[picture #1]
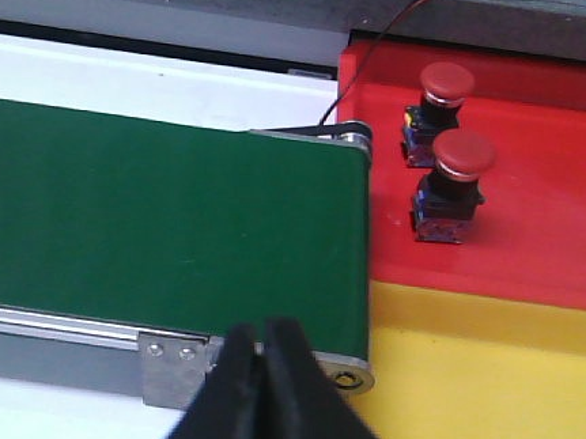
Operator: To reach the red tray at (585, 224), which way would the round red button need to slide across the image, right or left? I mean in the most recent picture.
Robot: right
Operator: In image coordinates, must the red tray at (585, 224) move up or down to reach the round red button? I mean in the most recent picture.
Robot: up
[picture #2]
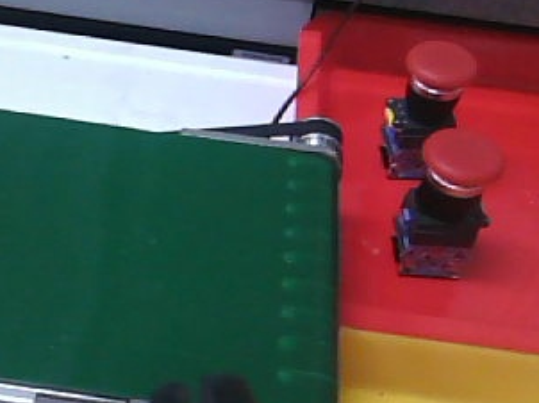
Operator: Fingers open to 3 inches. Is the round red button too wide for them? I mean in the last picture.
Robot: No.
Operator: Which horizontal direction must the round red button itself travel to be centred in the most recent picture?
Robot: left
